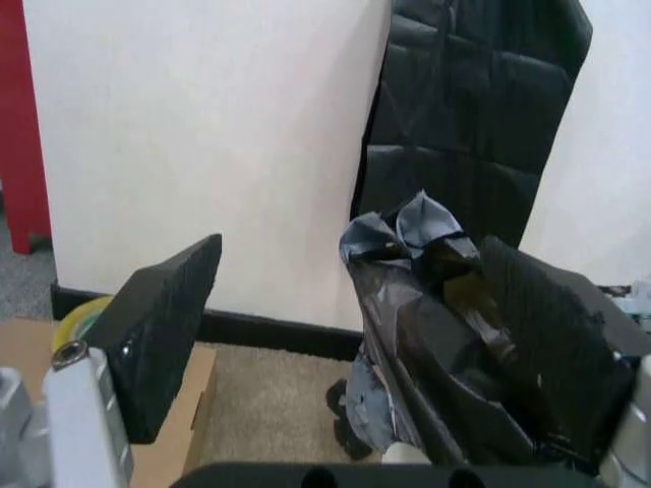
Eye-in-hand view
please estimate depth for the point at [349, 214]
[metres] -> 0.543
please estimate depth for the point at [623, 78]
[metres] -> 0.502
please estimate depth for the point at [374, 163]
[metres] -> 0.456
please estimate depth for the point at [228, 124]
[metres] -> 0.482
please estimate depth for the point at [252, 248]
[metres] -> 0.552
please estimate depth for the point at [513, 51]
[metres] -> 0.445
please estimate depth for the point at [336, 311]
[metres] -> 0.609
